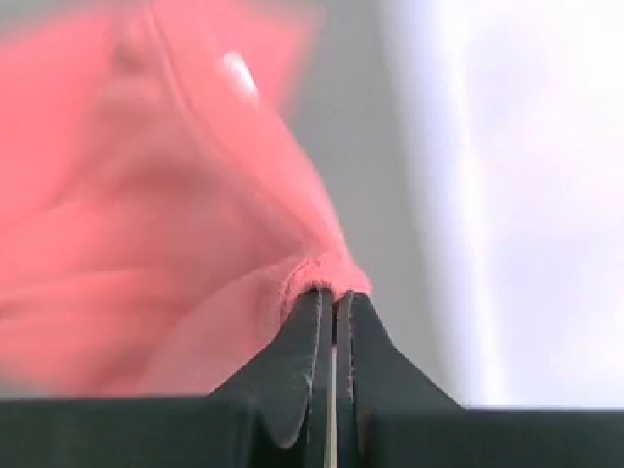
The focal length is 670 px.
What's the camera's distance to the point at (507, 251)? Approximately 63.7 centimetres
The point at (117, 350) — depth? Approximately 40.9 centimetres
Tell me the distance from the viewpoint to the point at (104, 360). Approximately 40.7 centimetres
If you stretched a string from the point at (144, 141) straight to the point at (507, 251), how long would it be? Approximately 36.5 centimetres
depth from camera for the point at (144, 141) Approximately 44.7 centimetres
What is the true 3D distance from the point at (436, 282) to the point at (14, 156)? Approximately 38.6 centimetres
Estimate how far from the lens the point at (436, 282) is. Approximately 63.8 centimetres
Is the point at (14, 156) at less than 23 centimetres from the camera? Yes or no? No
